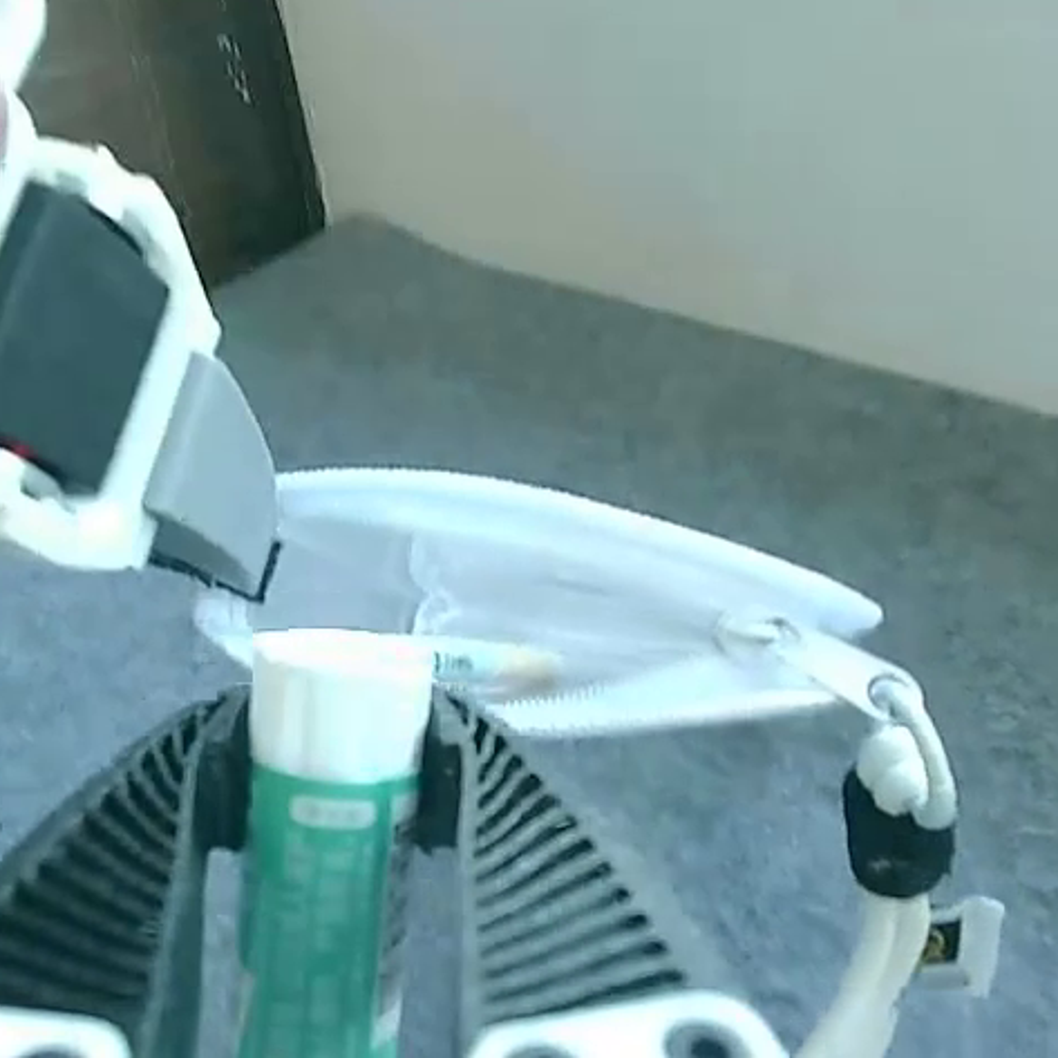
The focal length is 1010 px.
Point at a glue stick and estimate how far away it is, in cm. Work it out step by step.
Location: (338, 694)
Edge pixels: (248, 840), (409, 852)
Size in pixels = √((409 − 248)² + (852 − 840)²) = 161 px
Physical size ≈ 1.8 cm
Distance = focal length × physical size ÷ size in pixels = 1010 × 1.8 ÷ 161 = 11.3 cm
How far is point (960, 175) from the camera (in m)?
0.413
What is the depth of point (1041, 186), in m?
0.392
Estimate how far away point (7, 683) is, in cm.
43.0
